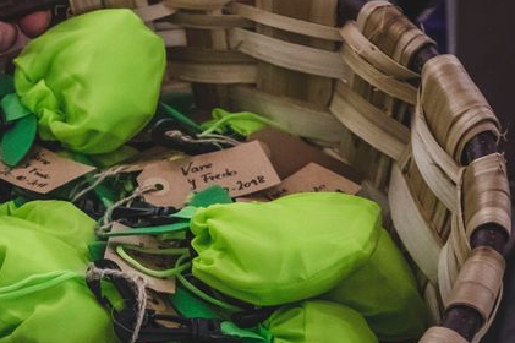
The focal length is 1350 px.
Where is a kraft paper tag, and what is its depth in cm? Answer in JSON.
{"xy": [209, 173], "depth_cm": 79.4}
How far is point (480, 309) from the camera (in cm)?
61.2
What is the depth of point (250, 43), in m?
0.835
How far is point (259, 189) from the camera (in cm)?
78.1
